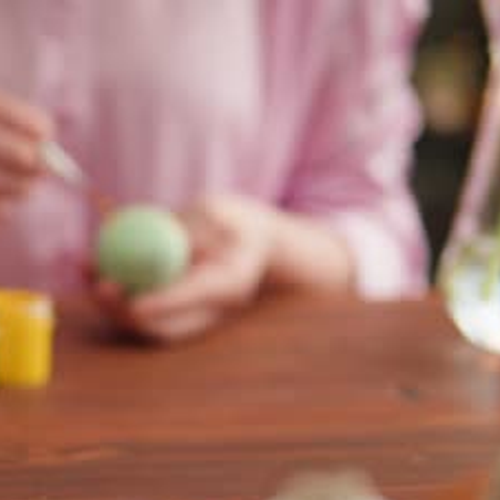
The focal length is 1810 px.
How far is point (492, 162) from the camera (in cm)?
85.9
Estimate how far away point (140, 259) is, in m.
0.892
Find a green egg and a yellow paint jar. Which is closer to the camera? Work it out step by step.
Green egg: pixel (142, 248), depth: about 88.8 cm
Yellow paint jar: pixel (21, 335), depth: about 79.0 cm
Depths: 79.0 < 88.8
Closer: yellow paint jar
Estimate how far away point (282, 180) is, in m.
1.207
